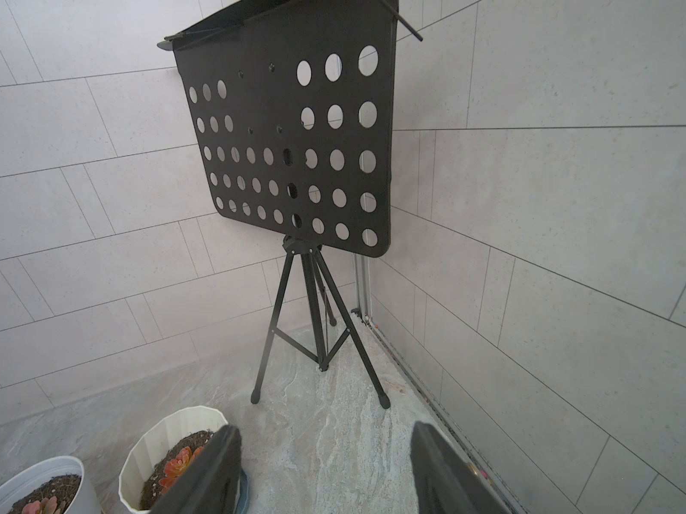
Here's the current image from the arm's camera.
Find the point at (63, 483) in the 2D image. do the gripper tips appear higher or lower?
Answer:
higher
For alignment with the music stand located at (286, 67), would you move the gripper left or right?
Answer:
left
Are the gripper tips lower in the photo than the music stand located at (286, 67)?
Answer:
yes
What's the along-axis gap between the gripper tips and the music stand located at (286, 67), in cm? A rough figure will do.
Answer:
35
